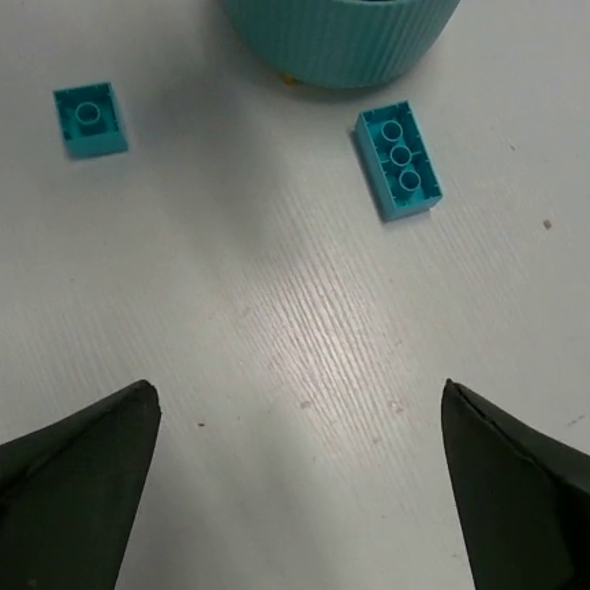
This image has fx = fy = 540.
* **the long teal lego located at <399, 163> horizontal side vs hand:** Right.
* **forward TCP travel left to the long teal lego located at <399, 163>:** 21 centimeters.
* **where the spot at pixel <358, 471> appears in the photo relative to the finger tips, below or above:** Below.
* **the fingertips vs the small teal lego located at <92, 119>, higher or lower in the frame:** Lower.
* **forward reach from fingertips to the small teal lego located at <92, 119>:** 21 centimeters.
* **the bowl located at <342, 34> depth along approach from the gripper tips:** 20 centimeters.
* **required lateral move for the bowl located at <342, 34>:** Right.
